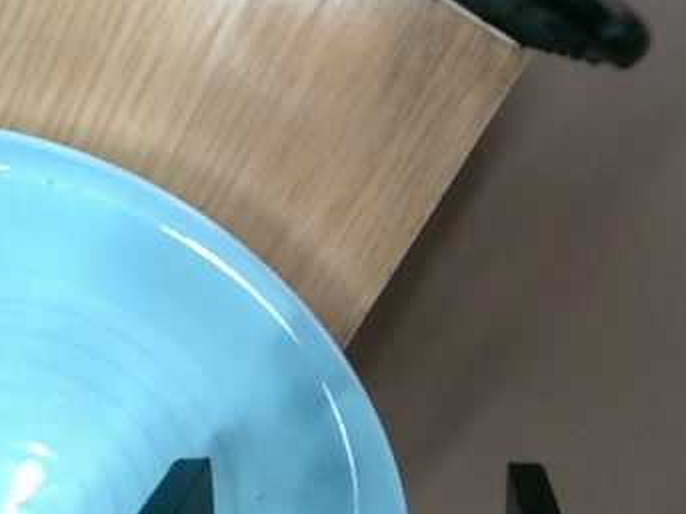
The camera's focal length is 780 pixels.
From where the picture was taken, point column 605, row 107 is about 30.1 centimeters away.
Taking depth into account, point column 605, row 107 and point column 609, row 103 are 0.2 centimeters apart.
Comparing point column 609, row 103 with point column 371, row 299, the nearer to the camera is point column 371, row 299.
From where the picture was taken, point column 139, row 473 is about 18.2 centimeters away.
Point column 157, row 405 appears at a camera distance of 17.7 centimeters.
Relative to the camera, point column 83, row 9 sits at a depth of 15.8 centimeters.
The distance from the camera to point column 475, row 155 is 31.4 centimeters.
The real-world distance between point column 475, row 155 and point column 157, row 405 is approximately 18.3 centimeters.
